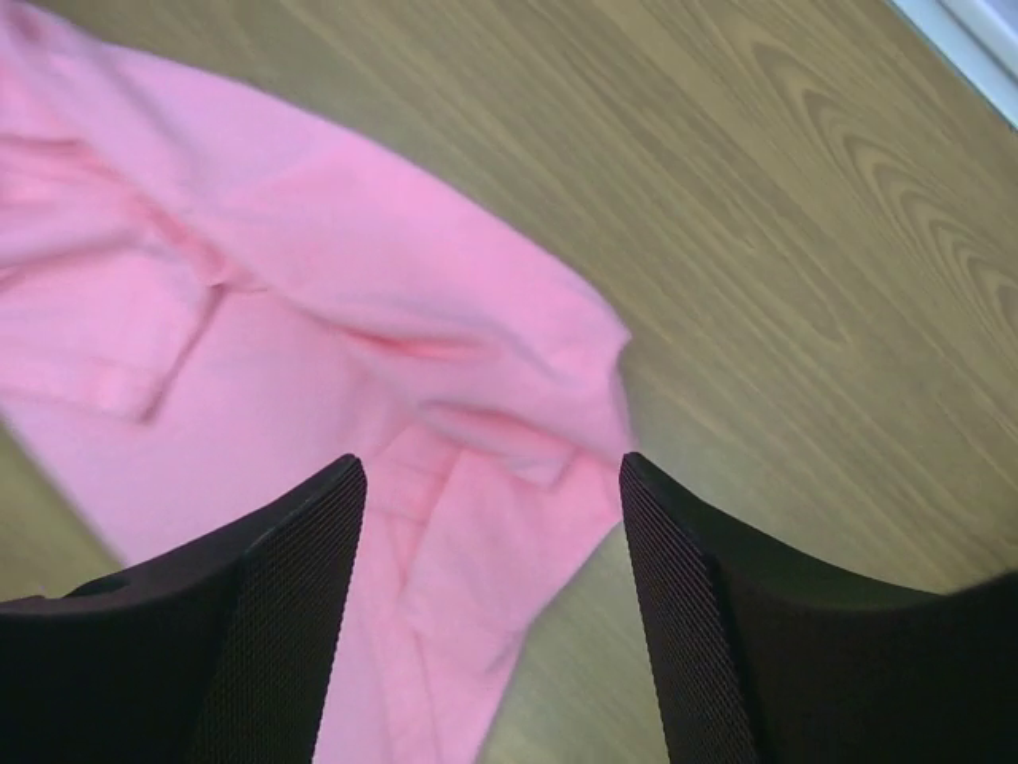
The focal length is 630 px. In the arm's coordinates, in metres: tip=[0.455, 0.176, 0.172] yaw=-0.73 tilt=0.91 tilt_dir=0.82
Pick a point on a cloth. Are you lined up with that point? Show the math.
Cloth: pixel (318, 319)
Where the gripper would land if lowered straight down: (494, 440)
Gap right in the image ≈ -0.086 m
Gap up in the image ≈ 0.060 m
Image right, in the arm's axes = (cos(yaw), sin(yaw)) = (cos(-0.73), sin(-0.73)) = (0.745, -0.667)
Image up, in the arm's axes = (-sin(yaw), cos(yaw)) = (0.667, 0.745)
Move = gap right × image right + gap up × image up = -0.086 × (0.745, -0.667) + 0.060 × (0.667, 0.745) = (-0.024, 0.102) m
Goal = tip + move = (0.455, 0.176) + (-0.024, 0.102) = (0.431, 0.278) m
Length of the move = √((-0.024)² + 0.102²) = 0.105 m
Lined up (within 0.02 m)? 0.105 ≥ 0.02, so no
